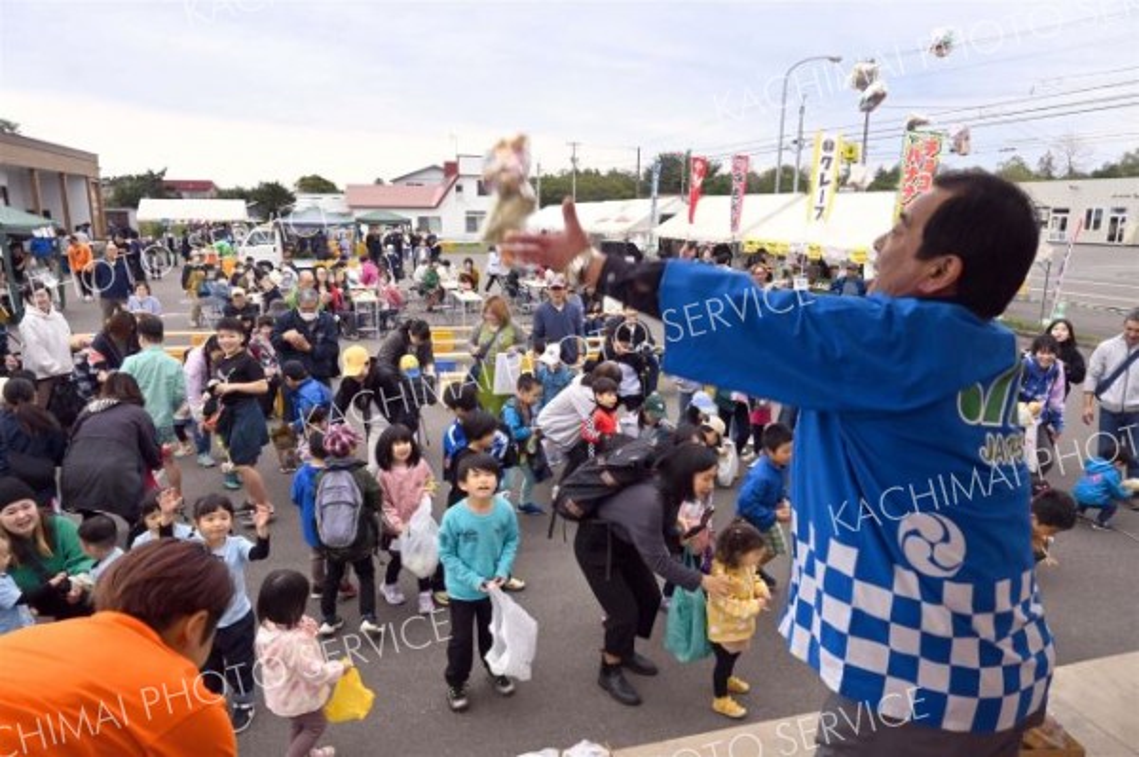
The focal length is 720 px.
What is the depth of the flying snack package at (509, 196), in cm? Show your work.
Edges: (504, 137), (503, 240)
Physical size ≈ 20.3 cm
Size in the image = √((504 − 503)² + (240 − 137)²) = 103 px
Distance from the camera = focal length × physical size / size in the image = 720 × 20.3 / 103 = 141.9 cm
